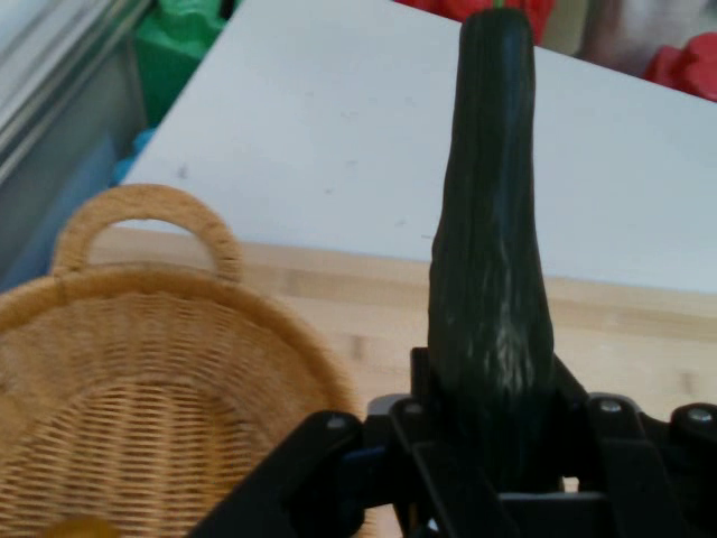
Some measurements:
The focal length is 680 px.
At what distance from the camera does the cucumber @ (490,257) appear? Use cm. 15.1
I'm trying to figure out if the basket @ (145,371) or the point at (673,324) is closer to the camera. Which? basket @ (145,371)
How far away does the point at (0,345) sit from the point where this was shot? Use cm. 40.1
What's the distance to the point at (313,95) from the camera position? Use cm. 62.9
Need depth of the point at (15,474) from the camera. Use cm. 40.4
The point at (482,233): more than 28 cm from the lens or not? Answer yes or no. No
